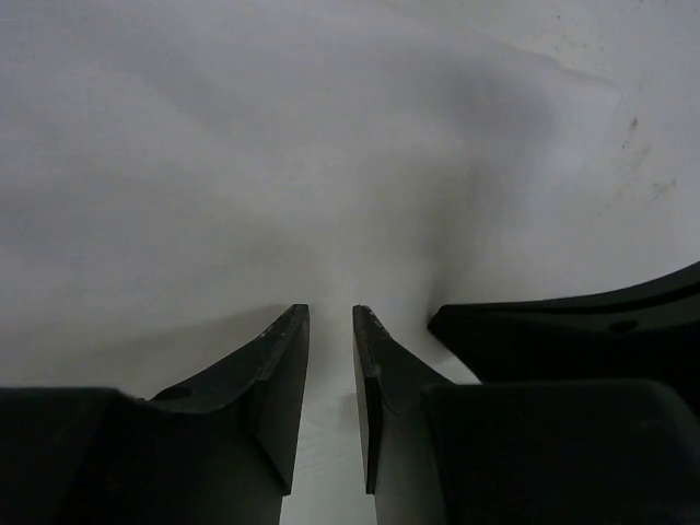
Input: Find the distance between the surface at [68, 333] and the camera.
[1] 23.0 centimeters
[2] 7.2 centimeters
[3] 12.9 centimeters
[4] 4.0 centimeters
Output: 3
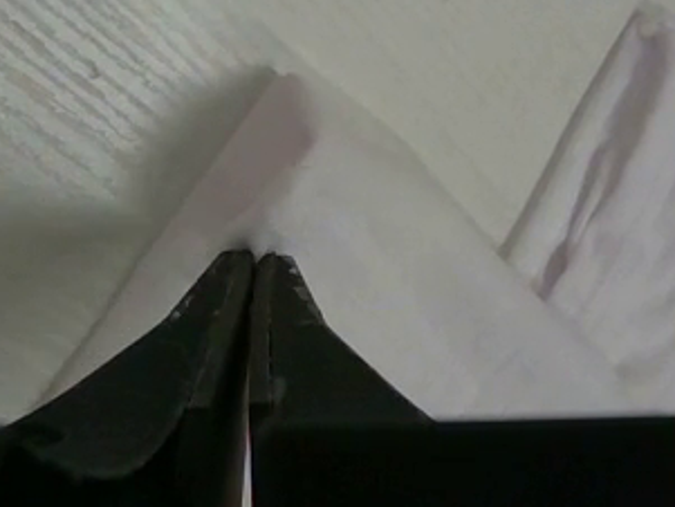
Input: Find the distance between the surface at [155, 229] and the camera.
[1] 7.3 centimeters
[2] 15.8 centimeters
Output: 2
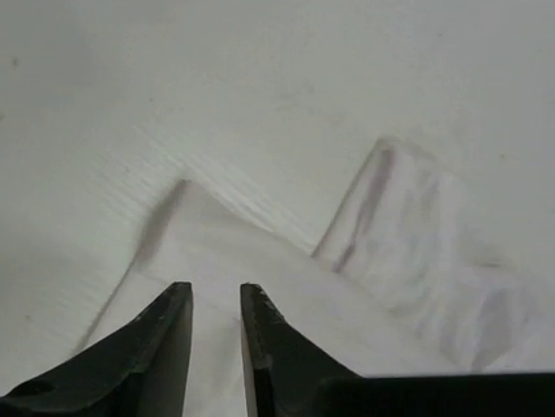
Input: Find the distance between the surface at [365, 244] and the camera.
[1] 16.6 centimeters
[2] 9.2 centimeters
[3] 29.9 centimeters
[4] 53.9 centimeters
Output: 3
